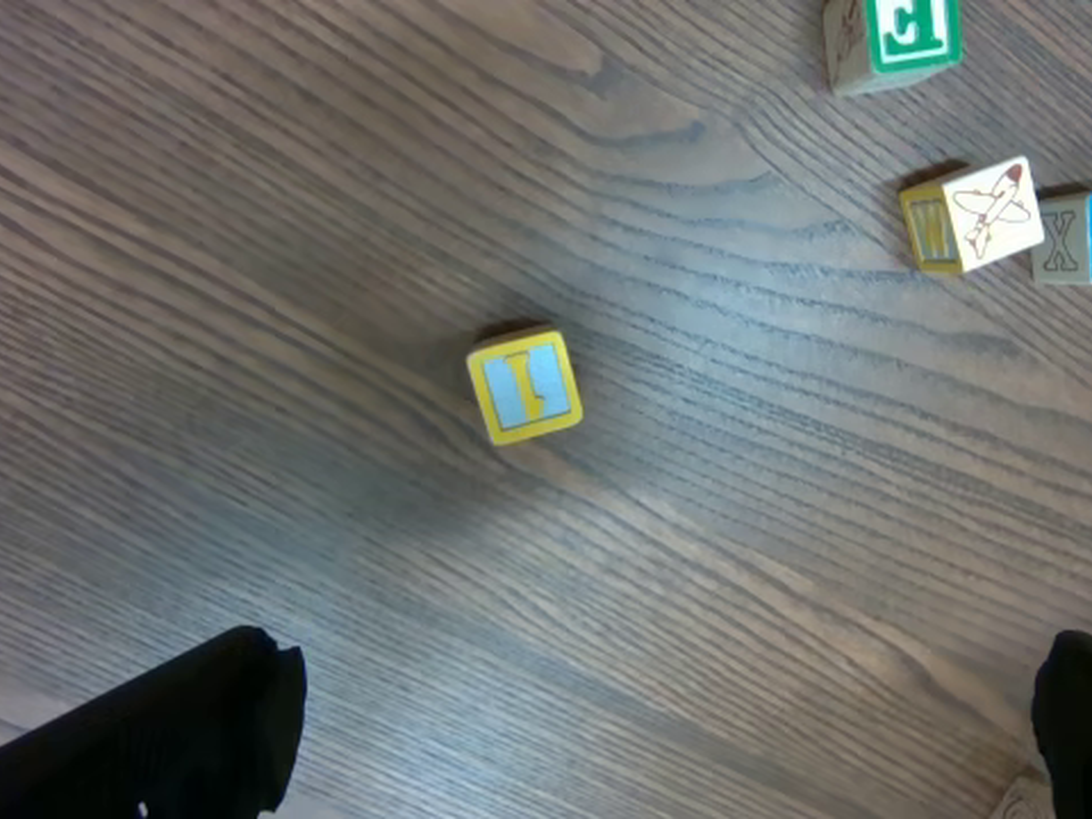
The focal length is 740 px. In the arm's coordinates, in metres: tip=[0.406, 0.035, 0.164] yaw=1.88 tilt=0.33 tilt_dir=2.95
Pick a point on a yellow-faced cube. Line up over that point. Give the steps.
Yellow-faced cube: pixel (519, 371)
Where the gripper would land: (562, 427)
Gap right in the image: about -0.015 m
Gap up in the image: about 0.023 m
Image right, in the arm's axes = (cos(yaw), sin(yaw)) = (cos(1.88), sin(1.88)) = (-0.304, 0.953)
Image up, in the arm's axes = (-sin(yaw), cos(yaw)) = (-0.953, -0.304)
Move = gap right * image right + gap up * image up = -0.015 * (-0.304, 0.953) + 0.023 * (-0.953, -0.304) = (-0.017, -0.021) m
Target = tip + move = (0.406, 0.035) + (-0.017, -0.021) = (0.389, 0.014) m
Length of the move = sqrt((-0.017)^2 + (-0.021)^2) = 0.027 m
Lined up before moving (within 0.02 m)? 0.027 >= 0.02, so no
